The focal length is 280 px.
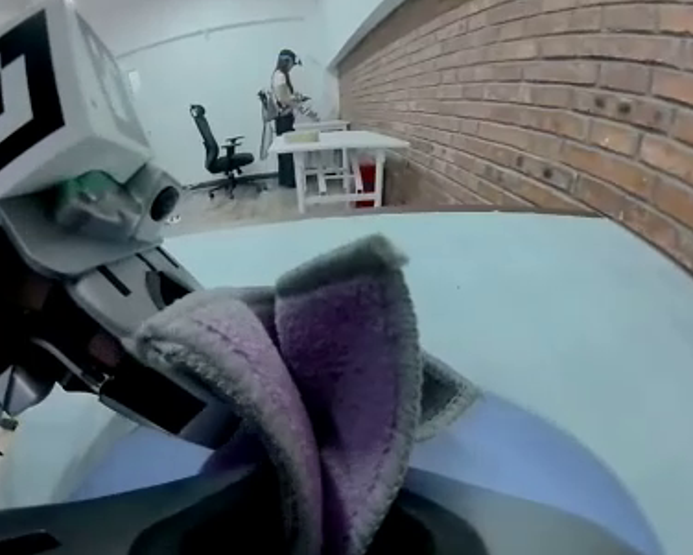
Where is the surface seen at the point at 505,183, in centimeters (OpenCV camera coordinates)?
(44.7, -27.1, 73.2)

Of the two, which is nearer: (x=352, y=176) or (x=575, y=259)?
(x=575, y=259)

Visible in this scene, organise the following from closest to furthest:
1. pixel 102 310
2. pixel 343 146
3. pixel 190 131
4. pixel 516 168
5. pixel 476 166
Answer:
pixel 102 310, pixel 516 168, pixel 476 166, pixel 343 146, pixel 190 131

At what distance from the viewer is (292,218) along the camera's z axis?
0.375 metres

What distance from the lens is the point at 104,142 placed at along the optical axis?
6.2 cm

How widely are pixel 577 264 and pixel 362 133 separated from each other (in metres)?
1.362

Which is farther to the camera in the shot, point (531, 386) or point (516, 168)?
point (516, 168)

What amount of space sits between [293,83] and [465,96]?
2.808 meters

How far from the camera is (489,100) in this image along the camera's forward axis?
0.739 m

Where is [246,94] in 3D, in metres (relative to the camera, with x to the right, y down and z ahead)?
(-1.081, -2.100, 2.808)

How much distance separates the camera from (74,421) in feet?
0.364

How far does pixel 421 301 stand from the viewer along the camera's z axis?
227 millimetres

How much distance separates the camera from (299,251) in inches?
11.72

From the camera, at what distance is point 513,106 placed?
64.9cm

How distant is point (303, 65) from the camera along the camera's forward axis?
9.337 ft

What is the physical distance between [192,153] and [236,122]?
0.678 meters

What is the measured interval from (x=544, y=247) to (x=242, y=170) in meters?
3.533
